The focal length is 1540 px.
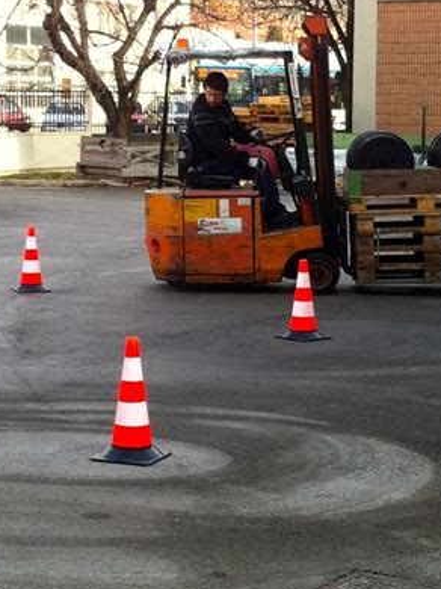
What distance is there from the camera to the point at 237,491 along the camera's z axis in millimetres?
7851

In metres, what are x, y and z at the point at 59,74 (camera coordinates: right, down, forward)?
(-7.77, -10.61, 74.19)

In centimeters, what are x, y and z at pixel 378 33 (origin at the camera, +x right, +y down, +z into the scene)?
(334, -551, 3259)

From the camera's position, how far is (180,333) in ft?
43.6

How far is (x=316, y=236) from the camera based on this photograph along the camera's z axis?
15674 mm

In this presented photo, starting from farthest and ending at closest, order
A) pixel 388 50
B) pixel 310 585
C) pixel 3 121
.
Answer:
pixel 3 121, pixel 388 50, pixel 310 585

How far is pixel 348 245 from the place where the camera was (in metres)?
16.1

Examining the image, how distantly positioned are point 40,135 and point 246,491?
33145 millimetres

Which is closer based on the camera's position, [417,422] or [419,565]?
[419,565]

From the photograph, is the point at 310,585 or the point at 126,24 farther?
the point at 126,24

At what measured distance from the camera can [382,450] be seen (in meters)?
8.82

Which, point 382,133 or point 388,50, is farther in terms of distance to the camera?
point 388,50

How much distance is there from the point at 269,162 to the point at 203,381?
501 centimetres

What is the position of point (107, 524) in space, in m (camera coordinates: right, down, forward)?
(-0.52, 1.07, 7.19)

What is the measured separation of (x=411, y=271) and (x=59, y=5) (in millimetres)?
22622

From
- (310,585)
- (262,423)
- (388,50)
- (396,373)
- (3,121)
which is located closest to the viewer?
(310,585)

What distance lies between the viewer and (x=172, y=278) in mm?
15964

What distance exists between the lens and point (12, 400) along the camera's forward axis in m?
10.2

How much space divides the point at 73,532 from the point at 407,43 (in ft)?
86.5

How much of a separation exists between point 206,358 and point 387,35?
21647mm

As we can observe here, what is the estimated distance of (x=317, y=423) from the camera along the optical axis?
9.59 m

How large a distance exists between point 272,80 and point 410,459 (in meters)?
31.9

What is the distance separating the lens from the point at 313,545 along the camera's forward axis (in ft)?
22.6
